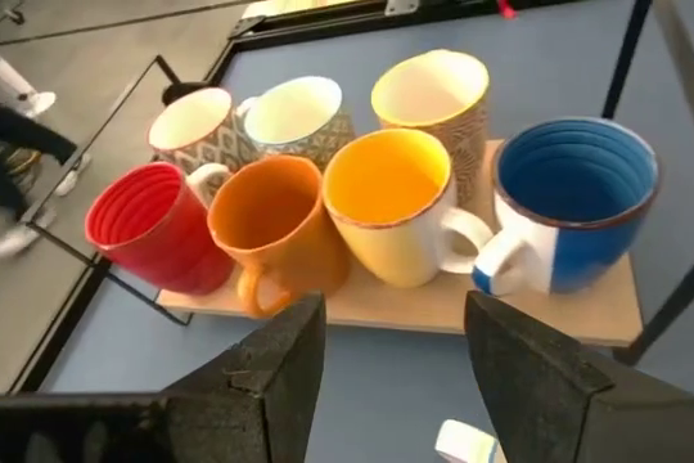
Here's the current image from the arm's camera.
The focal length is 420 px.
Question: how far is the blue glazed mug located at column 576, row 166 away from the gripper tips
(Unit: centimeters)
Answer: Distance from the claw tips to the blue glazed mug located at column 576, row 166 is estimated at 21.0 centimeters.

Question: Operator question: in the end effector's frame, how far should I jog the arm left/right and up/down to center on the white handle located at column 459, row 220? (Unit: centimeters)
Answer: The in-plane displacement from the gripper axis to the white handle located at column 459, row 220 amounts to 5.1 centimeters right and 2.2 centimeters down.

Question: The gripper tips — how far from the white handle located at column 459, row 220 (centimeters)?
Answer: The Euclidean distance from the gripper fingertips to the white handle located at column 459, row 220 is 15.4 centimeters.

